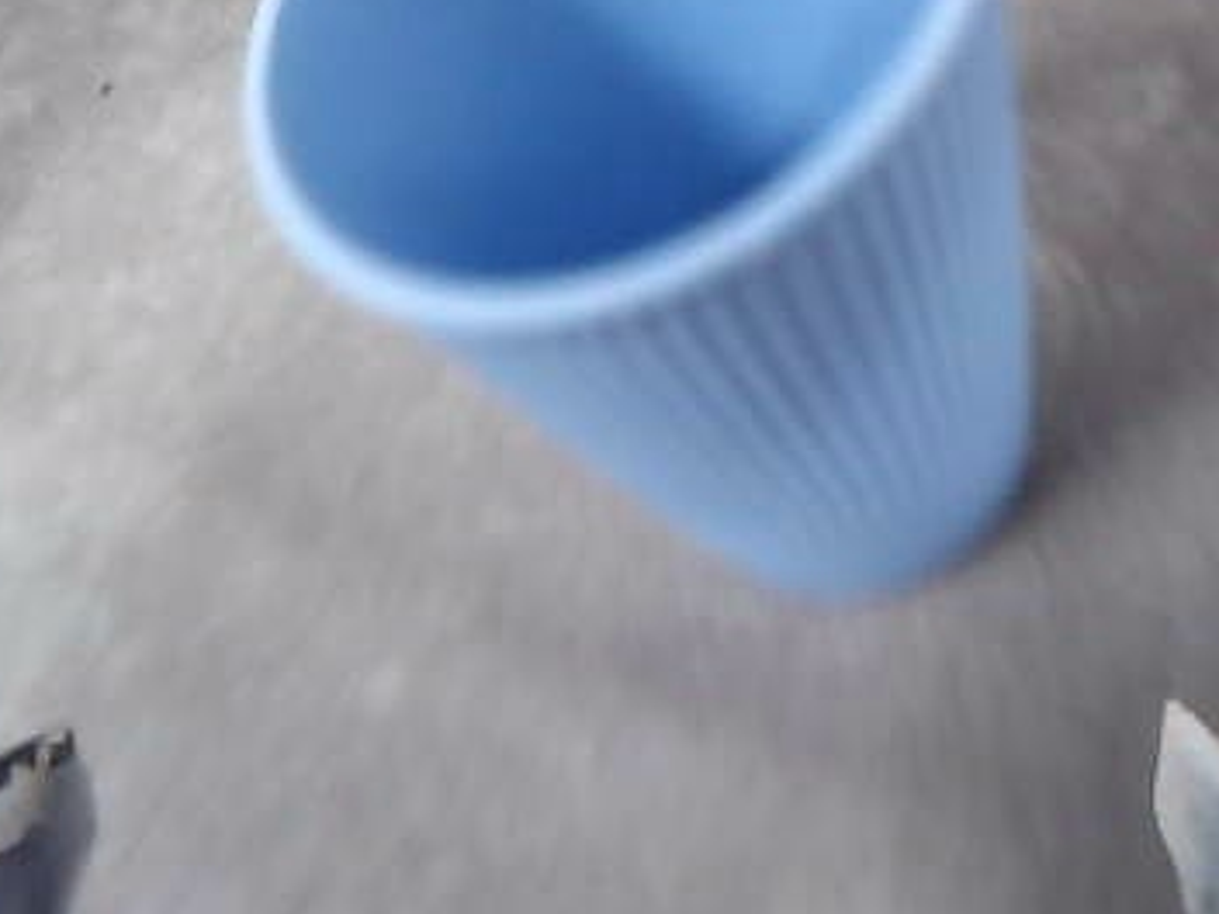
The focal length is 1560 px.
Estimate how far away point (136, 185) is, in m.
0.335
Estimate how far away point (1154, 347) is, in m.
0.233
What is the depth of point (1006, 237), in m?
0.174
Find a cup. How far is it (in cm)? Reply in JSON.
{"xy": [632, 70], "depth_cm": 21.7}
